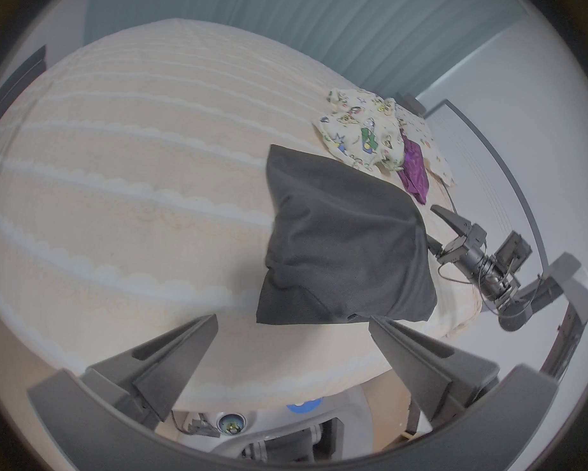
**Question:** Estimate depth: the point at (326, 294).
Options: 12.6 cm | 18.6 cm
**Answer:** 12.6 cm

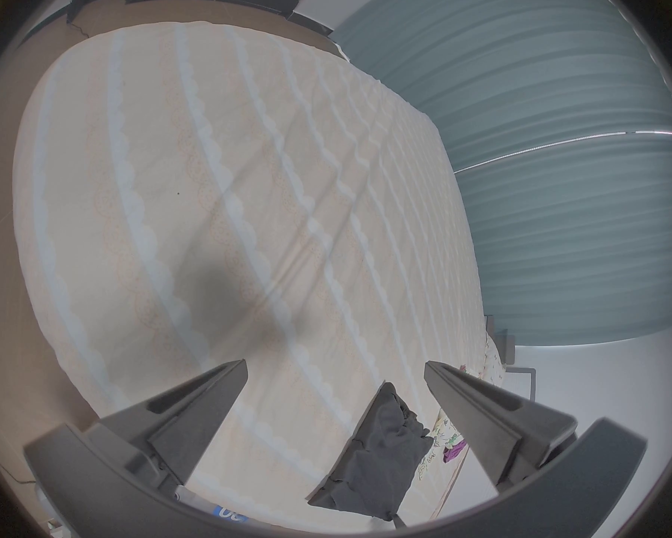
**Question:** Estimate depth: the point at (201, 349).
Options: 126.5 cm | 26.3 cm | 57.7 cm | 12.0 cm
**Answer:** 12.0 cm

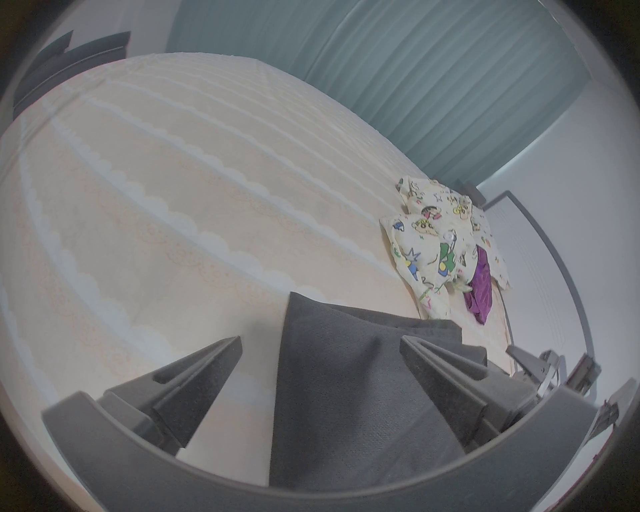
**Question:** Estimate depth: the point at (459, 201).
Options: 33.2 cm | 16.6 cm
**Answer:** 33.2 cm

